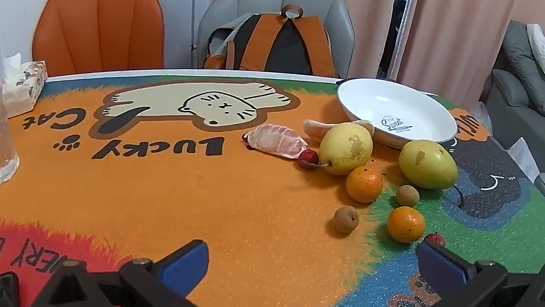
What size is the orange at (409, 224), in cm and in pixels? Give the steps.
True size ≈ 4.1 cm
Edge pixels: (386, 224), (425, 224)
Apparent size = 425 − 386 = 39 px
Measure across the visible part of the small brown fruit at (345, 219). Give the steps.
True size ≈ 2.8 cm
Edge pixels: (340, 231), (352, 207)
Apparent size = √((352 − 340)² + (231 − 207)²) = 27 px
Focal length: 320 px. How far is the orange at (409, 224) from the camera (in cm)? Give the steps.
Distance from the camera = focal length × true size / apparent size = 320 × 4.1 / 39 = 33.6 cm
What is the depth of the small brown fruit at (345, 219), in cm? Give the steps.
Distance from the camera = focal length × true size / apparent size = 320 × 2.8 / 27 = 33.2 cm
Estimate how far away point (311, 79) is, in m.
0.625
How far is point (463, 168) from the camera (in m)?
0.465
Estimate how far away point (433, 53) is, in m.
1.748
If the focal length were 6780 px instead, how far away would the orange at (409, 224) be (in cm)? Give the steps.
Distance from the camera = focal length × true size / apparent size = 6780 × 4.1 / 39 = 712.8 cm
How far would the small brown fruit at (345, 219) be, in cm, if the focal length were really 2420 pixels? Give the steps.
Distance from the camera = focal length × true size / apparent size = 2420 × 2.8 / 27 = 251.0 cm
